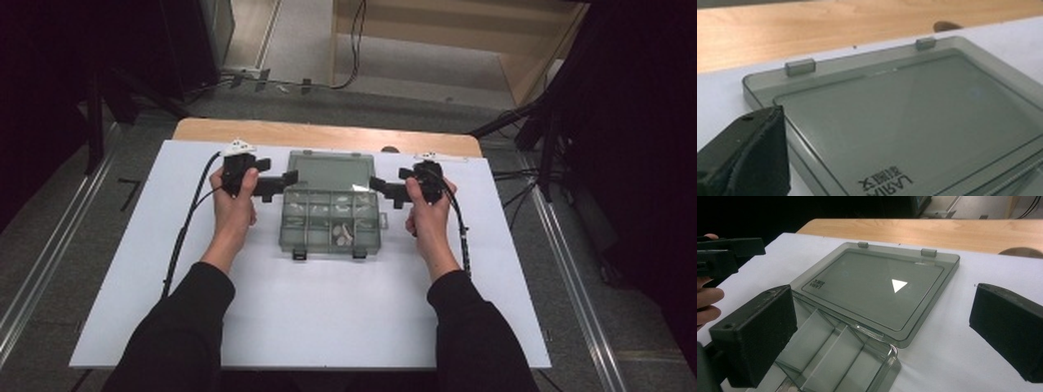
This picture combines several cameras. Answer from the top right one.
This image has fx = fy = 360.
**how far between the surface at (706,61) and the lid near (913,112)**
Close to 15.6 cm.

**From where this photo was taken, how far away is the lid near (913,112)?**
That's 25.1 cm.

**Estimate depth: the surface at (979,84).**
It's about 29.1 cm away.

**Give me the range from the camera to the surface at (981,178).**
Approximately 20.1 cm.

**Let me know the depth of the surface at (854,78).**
It's 26.1 cm away.

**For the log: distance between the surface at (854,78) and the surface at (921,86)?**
Looks like 5.3 cm.

